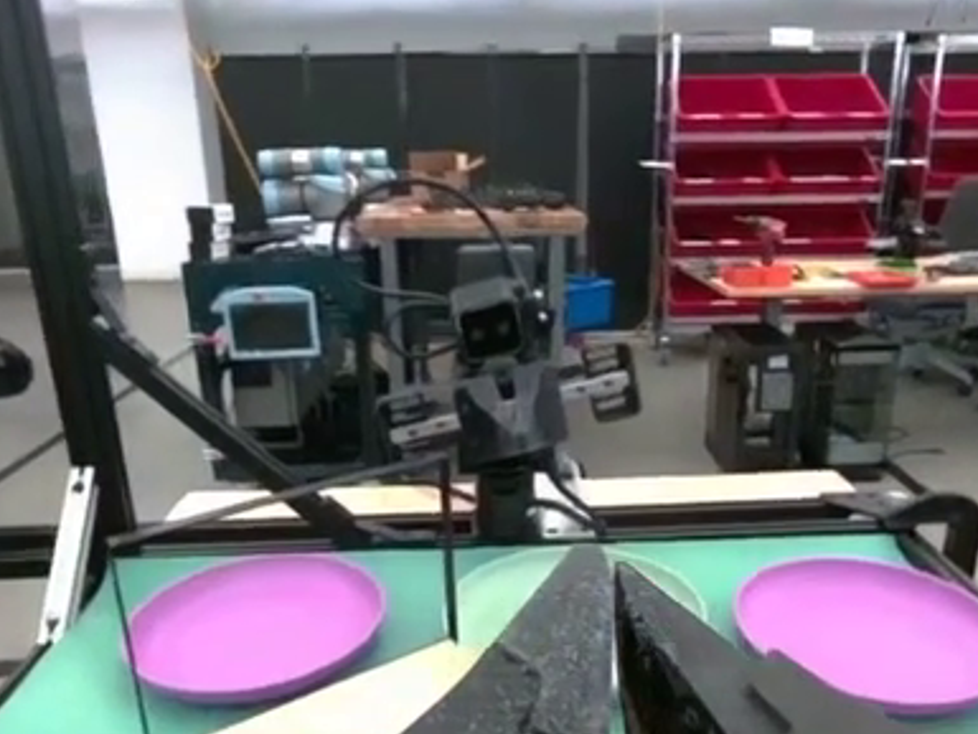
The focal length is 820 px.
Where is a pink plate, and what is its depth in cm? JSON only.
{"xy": [250, 631], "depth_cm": 62.6}
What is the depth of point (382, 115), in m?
4.39
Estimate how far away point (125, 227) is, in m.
4.82
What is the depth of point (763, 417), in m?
2.91
